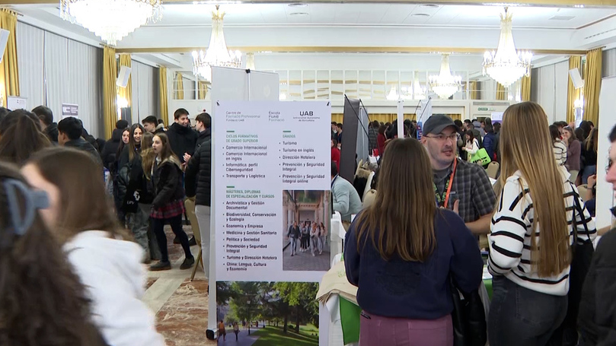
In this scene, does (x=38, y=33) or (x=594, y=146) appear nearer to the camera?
(x=594, y=146)

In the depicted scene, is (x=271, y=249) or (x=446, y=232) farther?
(x=271, y=249)

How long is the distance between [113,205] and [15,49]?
31.4 ft

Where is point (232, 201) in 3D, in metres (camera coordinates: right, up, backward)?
(-0.49, -0.19, -3.48)

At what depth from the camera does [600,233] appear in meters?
2.71

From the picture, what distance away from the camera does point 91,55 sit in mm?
13440

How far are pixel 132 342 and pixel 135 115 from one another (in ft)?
50.3

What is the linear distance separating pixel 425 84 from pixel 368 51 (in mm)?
4735

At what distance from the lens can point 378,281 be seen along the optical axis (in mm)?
2106

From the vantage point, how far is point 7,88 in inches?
366

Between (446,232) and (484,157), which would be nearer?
(446,232)

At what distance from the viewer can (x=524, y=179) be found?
208 cm

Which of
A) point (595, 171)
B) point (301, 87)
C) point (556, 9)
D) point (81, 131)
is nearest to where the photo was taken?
point (81, 131)

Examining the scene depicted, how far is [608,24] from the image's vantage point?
11904 mm

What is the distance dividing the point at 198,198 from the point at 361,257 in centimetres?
288

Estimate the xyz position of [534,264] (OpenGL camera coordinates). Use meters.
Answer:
(0.88, -0.36, -2.05)

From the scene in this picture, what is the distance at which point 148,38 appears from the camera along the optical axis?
13.4 meters

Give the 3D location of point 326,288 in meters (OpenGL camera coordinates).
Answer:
(0.09, -0.56, -2.56)

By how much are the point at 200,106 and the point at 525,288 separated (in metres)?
16.9

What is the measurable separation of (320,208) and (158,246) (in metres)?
3.20

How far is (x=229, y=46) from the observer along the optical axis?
13.4 meters

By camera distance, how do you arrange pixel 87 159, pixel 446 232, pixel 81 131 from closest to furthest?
pixel 87 159 < pixel 446 232 < pixel 81 131

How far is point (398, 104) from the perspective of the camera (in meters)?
4.38
